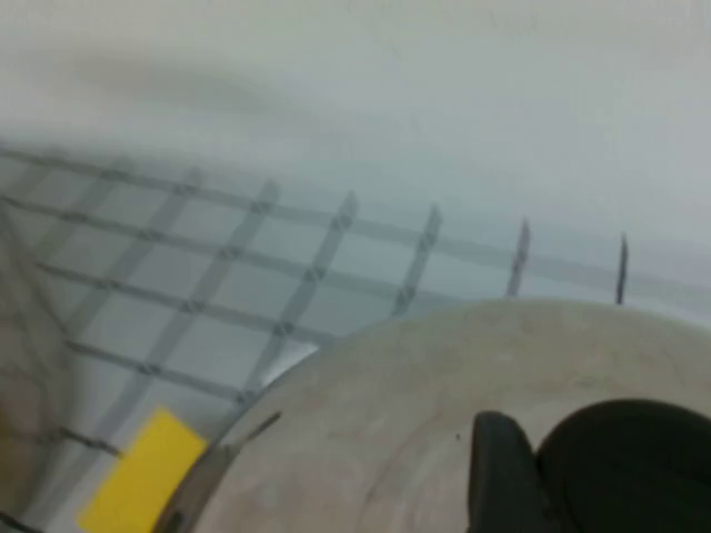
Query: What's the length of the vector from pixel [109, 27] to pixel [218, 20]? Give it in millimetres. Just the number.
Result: 73
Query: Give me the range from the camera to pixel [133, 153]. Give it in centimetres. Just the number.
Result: 44.3
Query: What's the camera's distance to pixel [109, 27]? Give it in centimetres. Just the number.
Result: 38.8
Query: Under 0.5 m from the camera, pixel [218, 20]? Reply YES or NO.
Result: YES.
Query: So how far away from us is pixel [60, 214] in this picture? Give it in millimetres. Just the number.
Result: 419
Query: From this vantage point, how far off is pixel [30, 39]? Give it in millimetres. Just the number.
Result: 413
